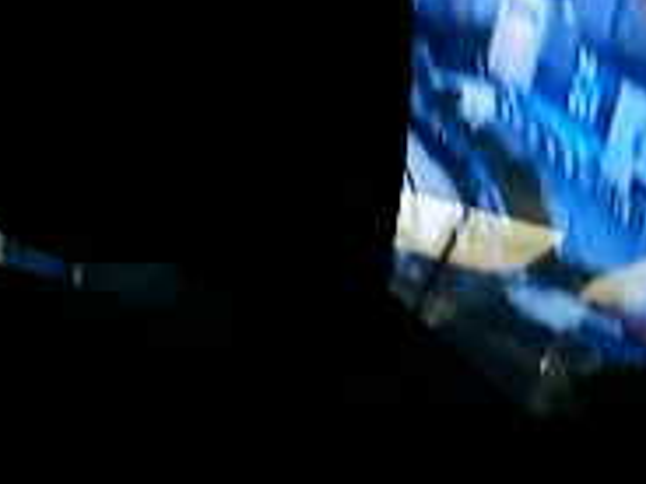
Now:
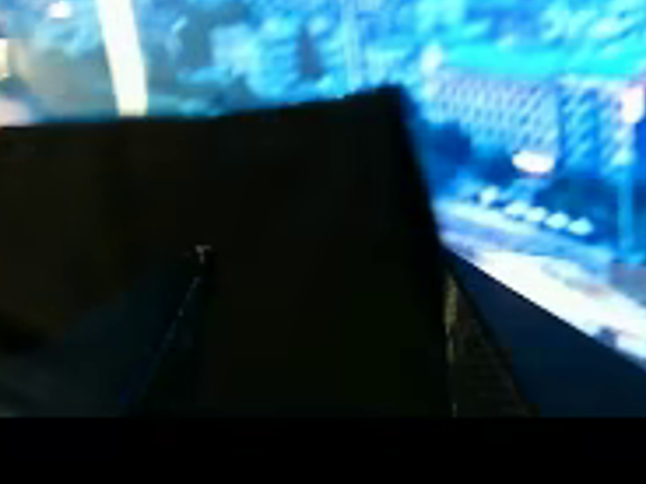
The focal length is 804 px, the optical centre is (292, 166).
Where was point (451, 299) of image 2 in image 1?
on the gripper
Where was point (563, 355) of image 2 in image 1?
on the gripper
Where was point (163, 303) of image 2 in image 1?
on the gripper
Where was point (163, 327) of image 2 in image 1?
on the gripper
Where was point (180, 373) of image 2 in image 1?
on the gripper
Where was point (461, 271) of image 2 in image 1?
on the gripper
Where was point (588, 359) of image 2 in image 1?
on the gripper
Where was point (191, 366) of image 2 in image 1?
on the gripper
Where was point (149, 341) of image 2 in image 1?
on the gripper
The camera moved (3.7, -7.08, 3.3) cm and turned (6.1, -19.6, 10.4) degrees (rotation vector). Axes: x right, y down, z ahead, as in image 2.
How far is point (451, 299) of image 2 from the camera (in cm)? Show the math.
Match in image 1: it moves with the camera, so can't triangulate
Depth: about 15.1 cm
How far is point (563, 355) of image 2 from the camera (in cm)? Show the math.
Match in image 1: it moves with the camera, so can't triangulate
Depth: about 11.7 cm
